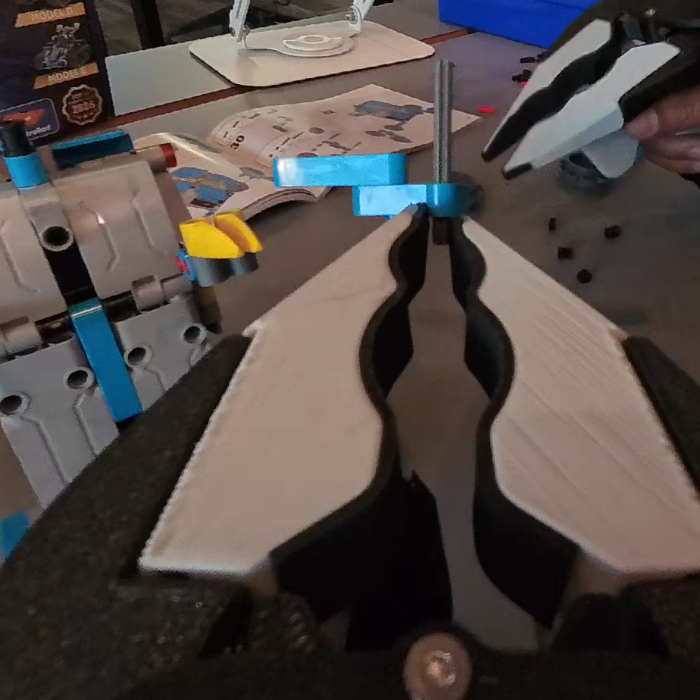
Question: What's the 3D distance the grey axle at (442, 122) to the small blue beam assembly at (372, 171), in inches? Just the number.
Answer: 0.9

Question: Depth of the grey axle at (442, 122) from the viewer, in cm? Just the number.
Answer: 13.8

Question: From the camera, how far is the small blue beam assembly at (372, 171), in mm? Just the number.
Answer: 153

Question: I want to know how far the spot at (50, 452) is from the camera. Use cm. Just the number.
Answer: 19.3

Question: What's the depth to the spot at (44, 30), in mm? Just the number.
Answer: 432

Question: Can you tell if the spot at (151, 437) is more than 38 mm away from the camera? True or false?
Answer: True.

